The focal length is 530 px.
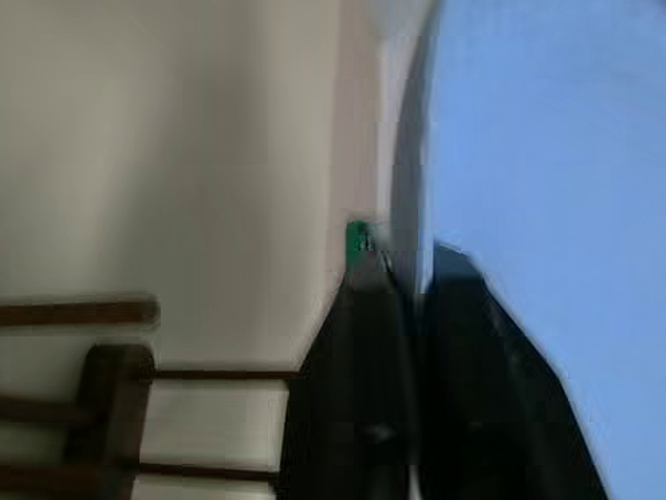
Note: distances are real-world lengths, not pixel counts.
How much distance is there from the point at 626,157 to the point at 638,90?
0.021 metres

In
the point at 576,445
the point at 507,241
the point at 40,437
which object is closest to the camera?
the point at 576,445

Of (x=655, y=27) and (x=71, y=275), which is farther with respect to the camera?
(x=71, y=275)

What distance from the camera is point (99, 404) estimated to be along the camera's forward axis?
0.218 meters

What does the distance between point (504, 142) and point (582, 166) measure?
28 mm

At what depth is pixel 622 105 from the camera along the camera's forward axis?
14.3cm

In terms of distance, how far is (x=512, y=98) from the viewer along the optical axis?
0.122 m

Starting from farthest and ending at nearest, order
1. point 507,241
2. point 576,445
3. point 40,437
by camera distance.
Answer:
point 40,437 → point 507,241 → point 576,445

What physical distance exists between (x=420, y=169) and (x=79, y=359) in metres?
0.203

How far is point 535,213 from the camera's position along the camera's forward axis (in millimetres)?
122

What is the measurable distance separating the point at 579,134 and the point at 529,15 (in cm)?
3.3

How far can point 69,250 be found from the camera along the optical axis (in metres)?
0.223

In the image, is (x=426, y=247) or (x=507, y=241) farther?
(x=507, y=241)

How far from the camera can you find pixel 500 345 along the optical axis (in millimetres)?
66

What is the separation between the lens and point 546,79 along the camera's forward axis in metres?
0.128

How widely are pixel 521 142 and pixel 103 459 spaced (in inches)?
7.61

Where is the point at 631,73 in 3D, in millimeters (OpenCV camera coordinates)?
(85, -50, 145)

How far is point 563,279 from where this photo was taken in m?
0.124

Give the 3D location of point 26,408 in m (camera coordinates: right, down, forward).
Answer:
(-0.107, 0.055, 0.189)

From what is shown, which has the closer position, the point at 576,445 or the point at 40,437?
the point at 576,445

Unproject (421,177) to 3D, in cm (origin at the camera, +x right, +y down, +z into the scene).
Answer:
(1.3, -1.0, 7.4)

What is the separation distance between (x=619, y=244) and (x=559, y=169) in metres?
0.028

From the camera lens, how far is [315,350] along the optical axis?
0.067 meters
